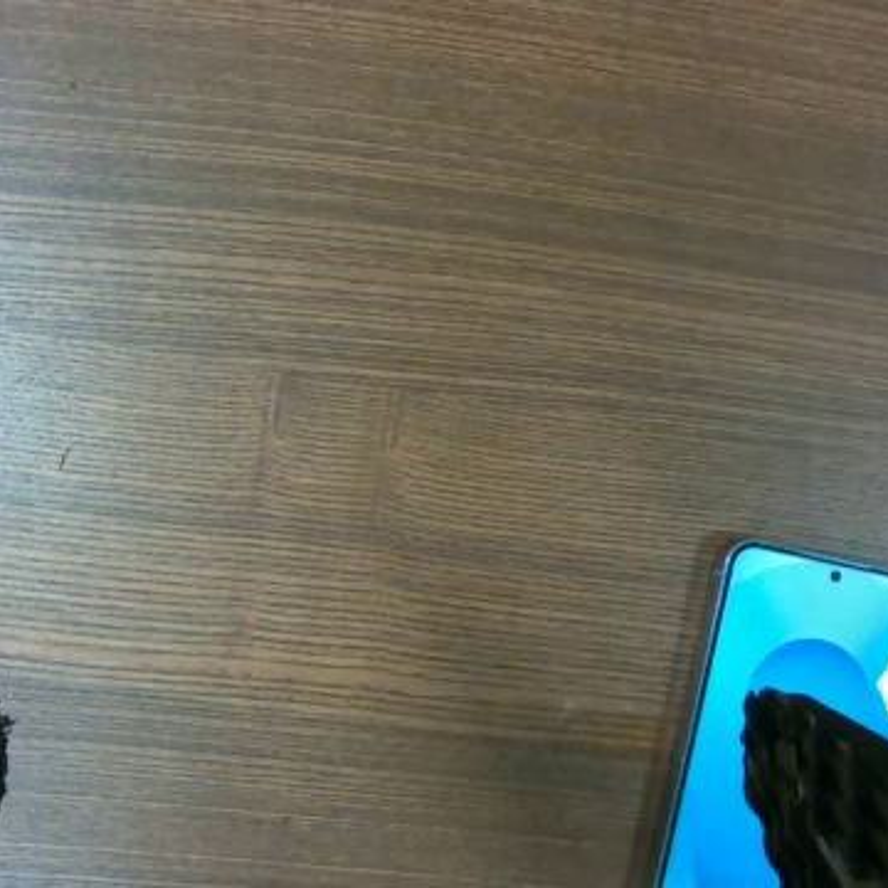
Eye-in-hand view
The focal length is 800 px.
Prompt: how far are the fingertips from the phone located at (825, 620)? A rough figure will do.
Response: 21 centimetres

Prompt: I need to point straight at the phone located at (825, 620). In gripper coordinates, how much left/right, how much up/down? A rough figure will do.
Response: right by 14 centimetres / down by 9 centimetres

